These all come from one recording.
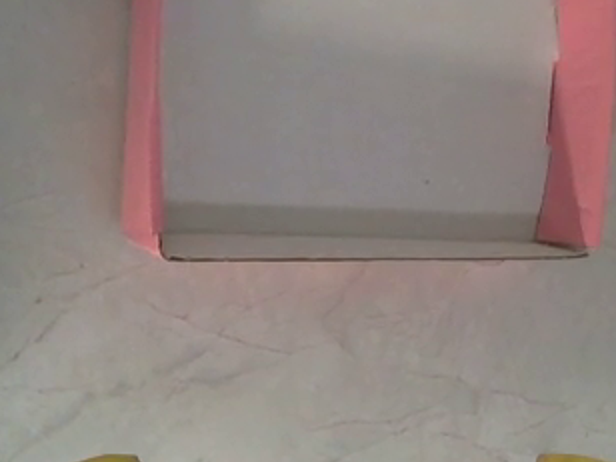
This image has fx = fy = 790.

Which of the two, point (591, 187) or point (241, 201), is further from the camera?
point (591, 187)
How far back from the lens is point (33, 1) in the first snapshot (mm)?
241
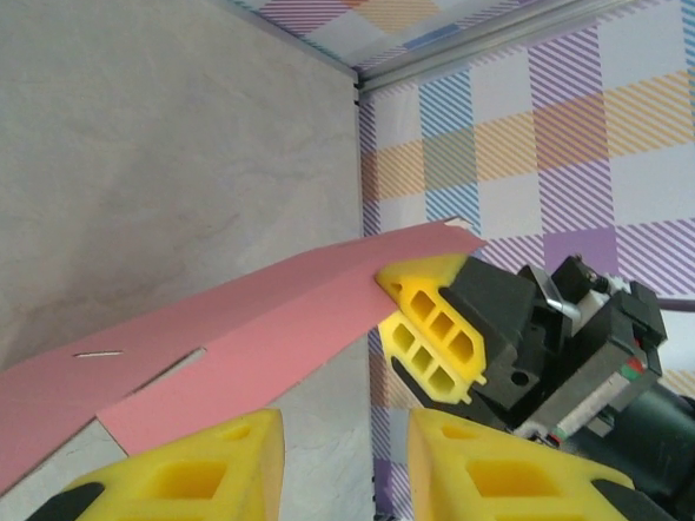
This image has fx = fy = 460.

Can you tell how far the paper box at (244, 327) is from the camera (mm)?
149
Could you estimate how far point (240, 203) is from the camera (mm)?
542
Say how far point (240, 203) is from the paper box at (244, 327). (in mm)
413
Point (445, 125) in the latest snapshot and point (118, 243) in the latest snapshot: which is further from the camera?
point (445, 125) in the latest snapshot
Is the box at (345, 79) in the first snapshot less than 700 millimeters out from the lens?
Yes
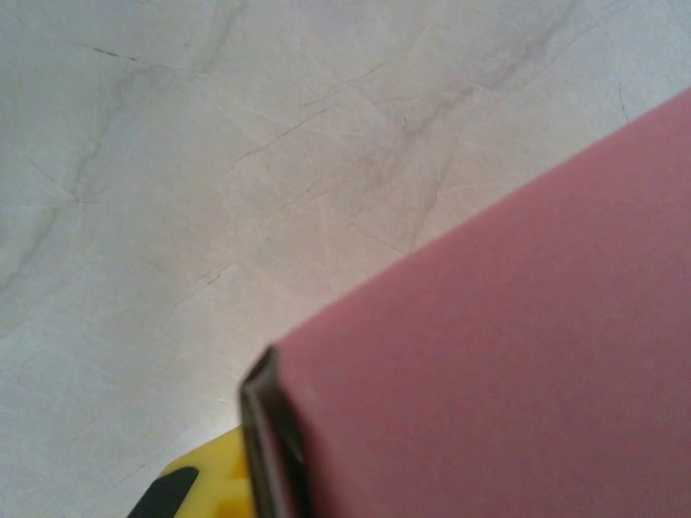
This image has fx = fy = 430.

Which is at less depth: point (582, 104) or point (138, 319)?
point (138, 319)
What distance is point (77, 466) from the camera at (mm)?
205
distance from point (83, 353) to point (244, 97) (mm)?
147
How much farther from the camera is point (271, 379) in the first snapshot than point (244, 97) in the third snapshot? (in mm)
82
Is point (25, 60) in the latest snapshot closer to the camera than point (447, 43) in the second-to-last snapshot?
Yes
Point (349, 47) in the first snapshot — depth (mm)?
298
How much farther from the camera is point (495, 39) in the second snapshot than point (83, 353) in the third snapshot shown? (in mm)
460
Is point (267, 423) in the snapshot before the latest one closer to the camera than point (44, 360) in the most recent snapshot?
Yes
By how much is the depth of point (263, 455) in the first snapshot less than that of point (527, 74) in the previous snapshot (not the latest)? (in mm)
360
